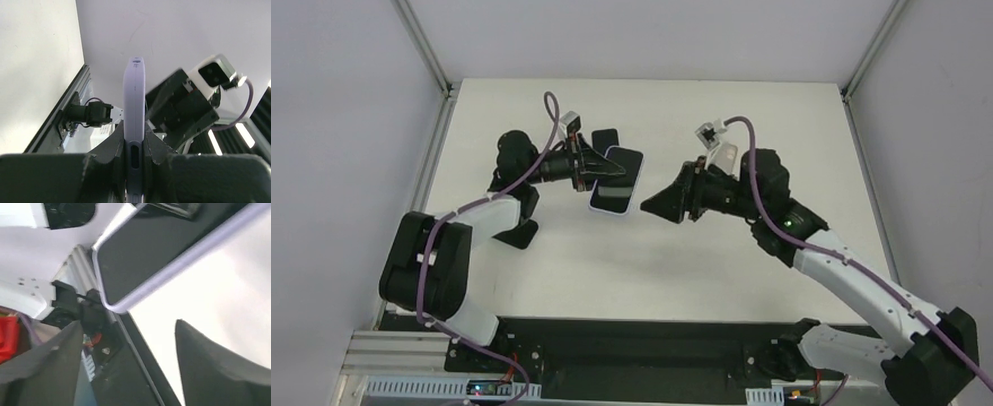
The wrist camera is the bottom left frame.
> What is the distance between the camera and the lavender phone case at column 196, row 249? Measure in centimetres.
15.2 cm
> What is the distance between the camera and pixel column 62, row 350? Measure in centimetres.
10.3 cm
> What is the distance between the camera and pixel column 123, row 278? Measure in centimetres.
18.4 cm
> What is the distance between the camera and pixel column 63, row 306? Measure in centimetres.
47.3 cm
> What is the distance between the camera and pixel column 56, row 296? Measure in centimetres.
47.5 cm
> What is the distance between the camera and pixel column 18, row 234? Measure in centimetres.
69.5 cm
